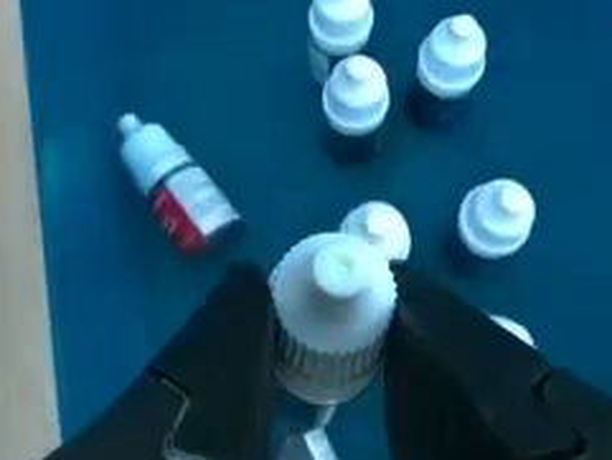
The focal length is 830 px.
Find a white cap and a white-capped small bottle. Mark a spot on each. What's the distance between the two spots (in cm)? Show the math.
White cap: at (496, 209), depth ≈ 20.0 cm
White-capped small bottle: at (196, 214), depth ≈ 22.5 cm
Offset across the image ≈ 7.5 cm
Depth offset = 22.5 - 20.0 = 2.5 cm
Straight-line distance = sqrt(offset across the image^2 + depth offset^2) = sqrt(7.5^2 + 2.5^2) = 7.9 cm
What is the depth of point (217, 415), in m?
0.07
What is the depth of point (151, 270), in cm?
23.9
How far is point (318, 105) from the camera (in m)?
0.25
